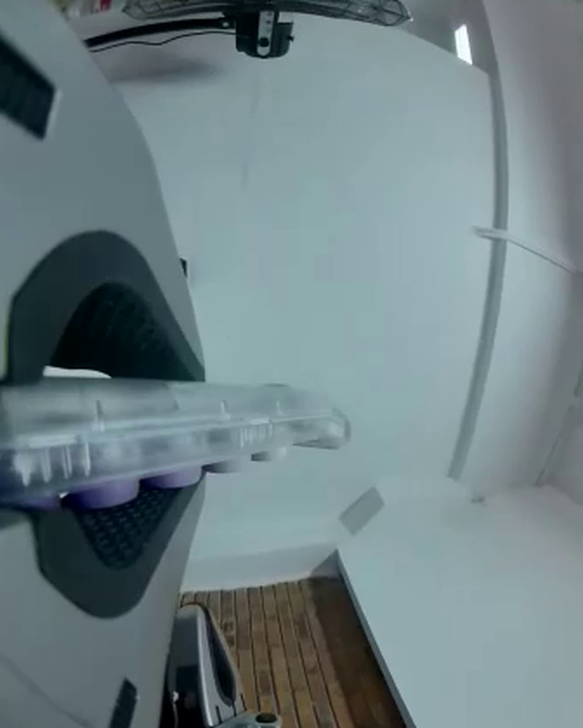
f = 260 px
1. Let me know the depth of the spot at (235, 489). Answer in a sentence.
I'd estimate 1.077 meters.
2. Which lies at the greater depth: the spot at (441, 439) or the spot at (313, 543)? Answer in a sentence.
That's the spot at (441, 439).
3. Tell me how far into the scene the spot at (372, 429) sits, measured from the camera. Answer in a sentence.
It's roughly 1.127 meters from the lens.
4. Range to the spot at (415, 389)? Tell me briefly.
1.124 meters or so.
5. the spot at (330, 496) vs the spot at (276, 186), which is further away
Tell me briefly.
Probably the spot at (330, 496).
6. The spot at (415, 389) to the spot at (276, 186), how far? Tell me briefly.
Around 1.007 meters.
